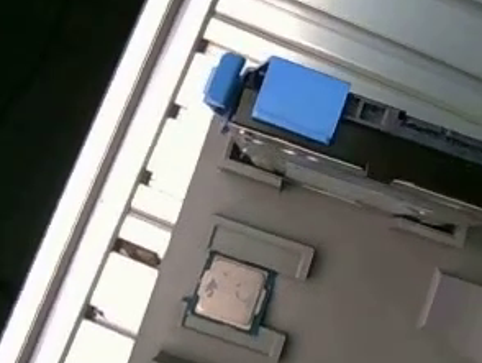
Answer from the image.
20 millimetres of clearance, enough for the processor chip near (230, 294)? No
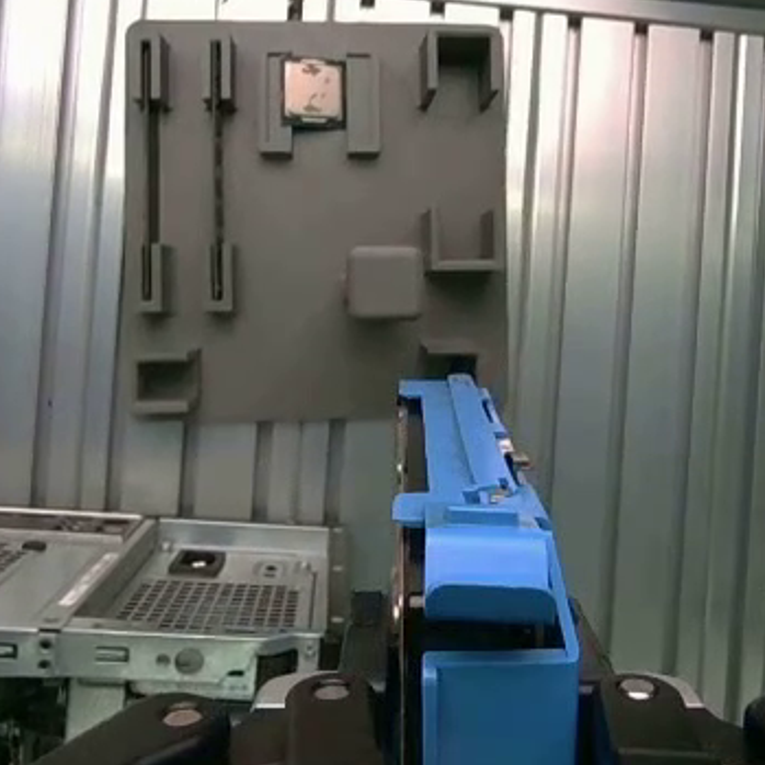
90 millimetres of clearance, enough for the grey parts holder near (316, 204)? No
